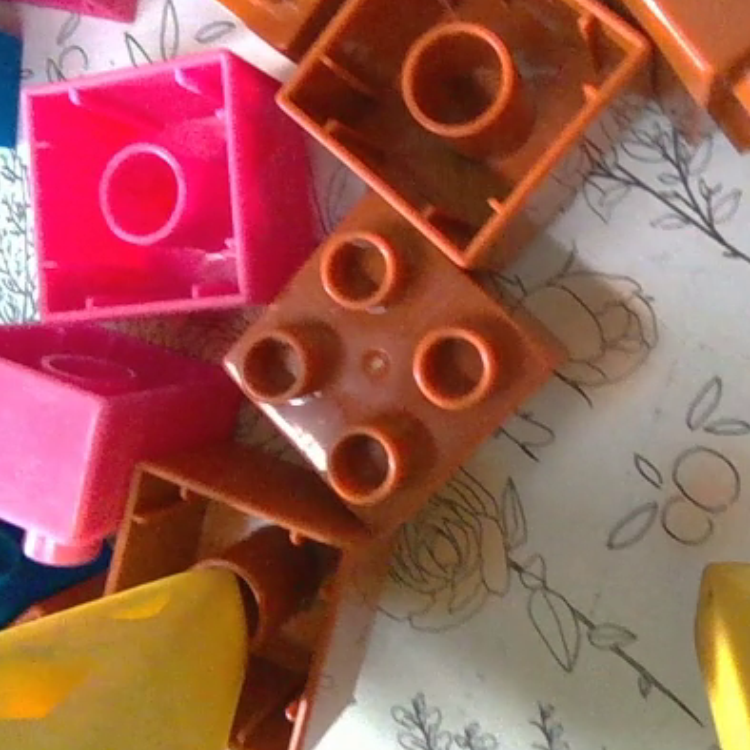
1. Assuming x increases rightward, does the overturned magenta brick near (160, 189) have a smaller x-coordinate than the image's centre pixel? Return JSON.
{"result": "yes"}
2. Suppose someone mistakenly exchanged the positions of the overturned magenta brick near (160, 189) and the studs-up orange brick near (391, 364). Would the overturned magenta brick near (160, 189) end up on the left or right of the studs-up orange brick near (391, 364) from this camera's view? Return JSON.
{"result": "right"}
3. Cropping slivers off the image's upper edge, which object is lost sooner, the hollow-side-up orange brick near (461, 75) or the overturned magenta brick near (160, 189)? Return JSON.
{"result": "the hollow-side-up orange brick"}
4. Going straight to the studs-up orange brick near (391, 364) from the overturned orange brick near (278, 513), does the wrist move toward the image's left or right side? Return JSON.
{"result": "right"}
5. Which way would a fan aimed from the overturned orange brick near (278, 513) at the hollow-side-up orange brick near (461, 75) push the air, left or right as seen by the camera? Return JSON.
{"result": "right"}
